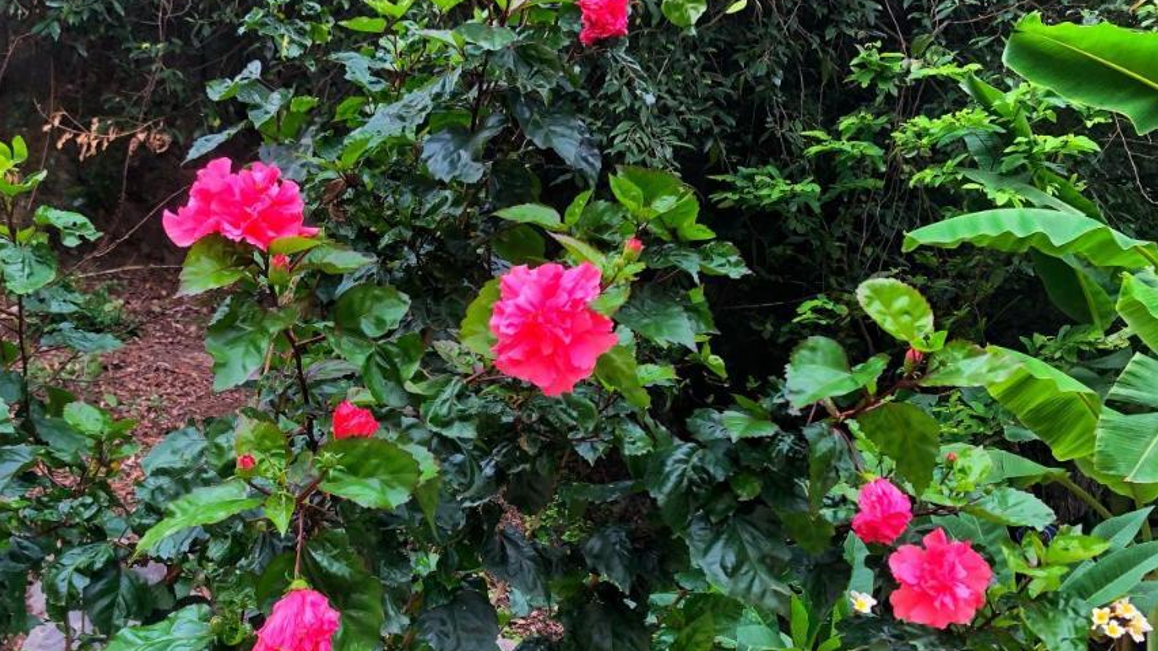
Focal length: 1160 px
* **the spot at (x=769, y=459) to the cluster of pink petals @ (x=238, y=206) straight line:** 48cm
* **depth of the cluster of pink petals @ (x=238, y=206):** 89cm
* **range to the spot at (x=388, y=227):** 110cm
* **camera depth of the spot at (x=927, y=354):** 92cm
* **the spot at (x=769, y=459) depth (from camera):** 98cm
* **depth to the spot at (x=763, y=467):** 99cm
